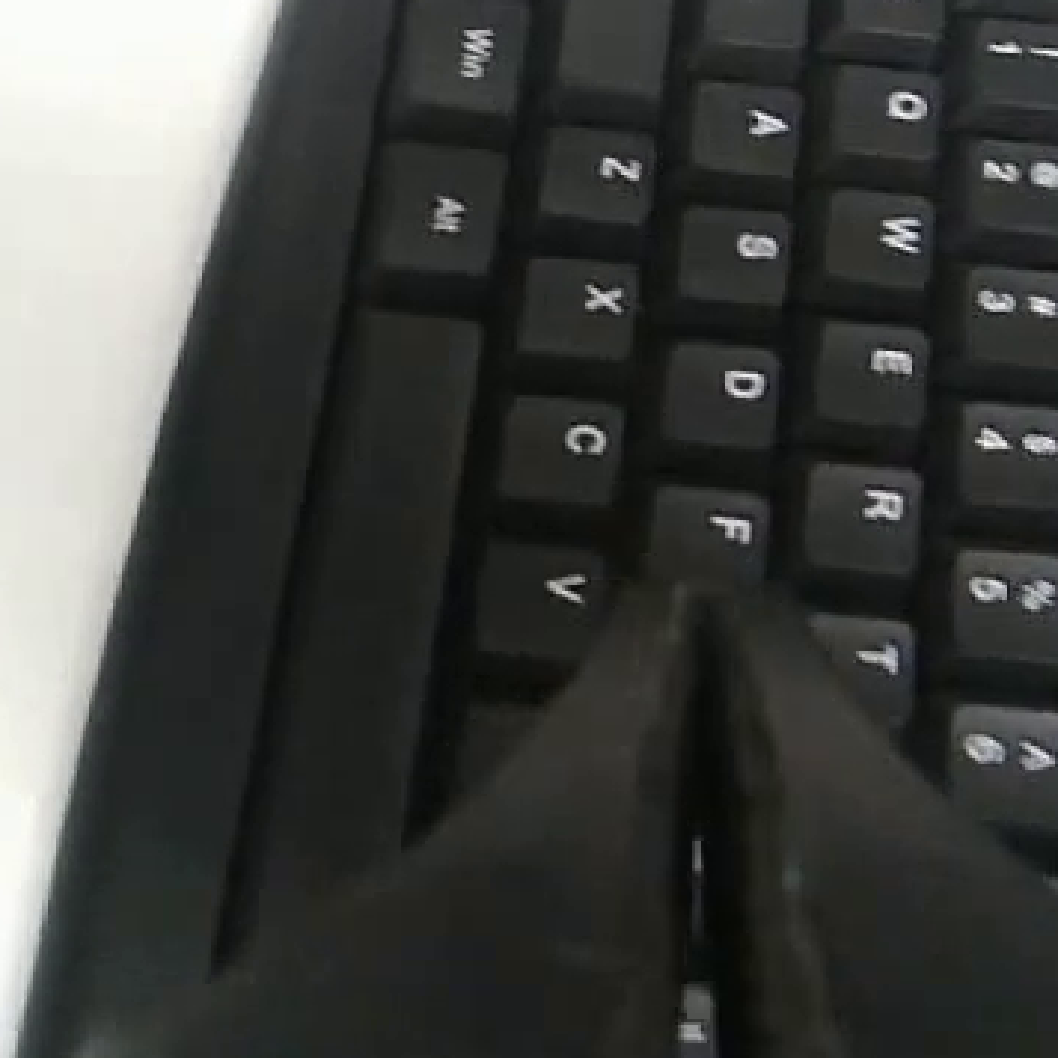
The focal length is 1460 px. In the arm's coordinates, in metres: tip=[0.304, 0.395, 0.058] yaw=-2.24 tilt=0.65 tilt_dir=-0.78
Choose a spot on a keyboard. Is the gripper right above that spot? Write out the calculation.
Keyboard: at (717, 218)
Going straight down, the gripper lands at: (639, 775)
Gap right in the picture ≈ 0.007 m
Gap up in the picture ≈ 0.070 m
Picture right, in the arm's axes = (cos(yaw), sin(yaw)) = (cos(-2.24), sin(-2.24)) = (-0.620, -0.784)
Picture up, in the arm's axes = (-sin(yaw), cos(yaw)) = (0.784, -0.620)
Move = gap right × picture right + gap up × picture up = 0.007 × (-0.620, -0.784) + 0.070 × (0.784, -0.620) = (0.051, -0.049) m
Target = tip + move = (0.304, 0.395) + (0.051, -0.049) = (0.355, 0.346) m
Length of the move = √(0.051² + (-0.049)²) = 0.071 m
Lined up (within 0.02 m)? 0.071 ≥ 0.02, so no
